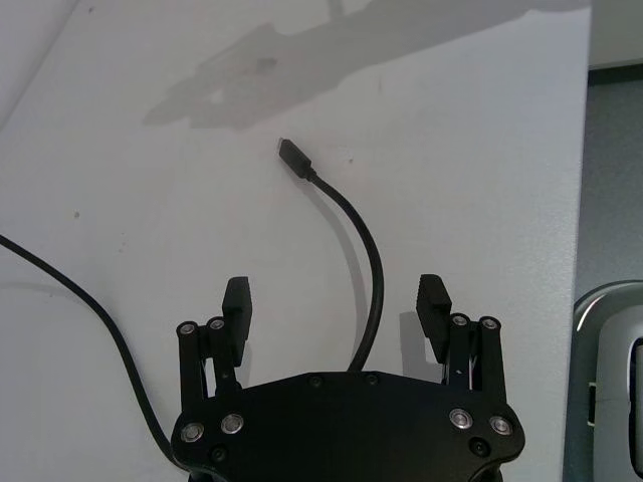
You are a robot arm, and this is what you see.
The scene depth at the spot at pixel [569, 71] is 242 mm.
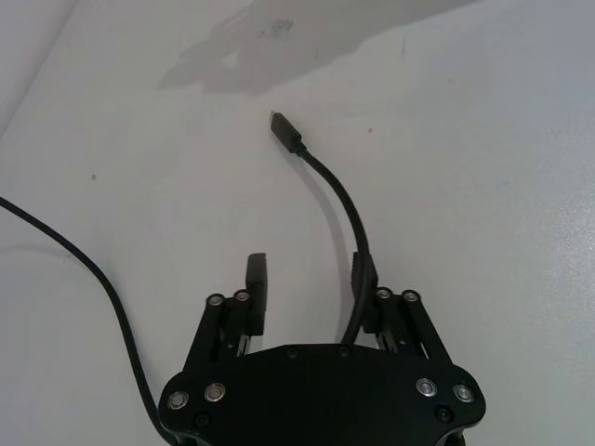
The scene depth at the spot at pixel [461, 380] is 107 mm.
